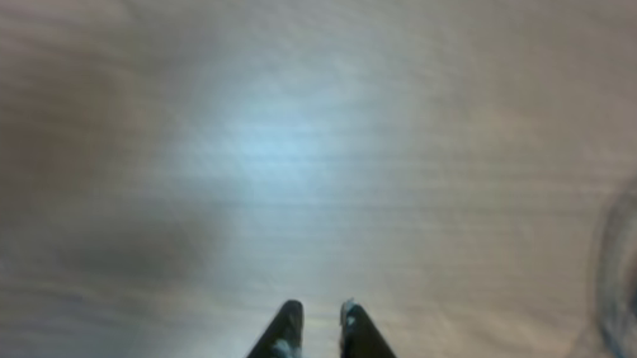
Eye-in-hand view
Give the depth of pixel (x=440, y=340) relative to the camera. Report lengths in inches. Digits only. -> 9.4
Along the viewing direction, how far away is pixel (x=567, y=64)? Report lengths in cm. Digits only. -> 25.8
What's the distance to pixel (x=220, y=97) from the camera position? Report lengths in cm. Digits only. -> 19.1
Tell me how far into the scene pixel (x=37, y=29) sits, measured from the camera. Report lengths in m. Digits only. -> 0.167
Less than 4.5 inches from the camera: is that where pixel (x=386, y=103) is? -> No.
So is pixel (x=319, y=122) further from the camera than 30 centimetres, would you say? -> No.
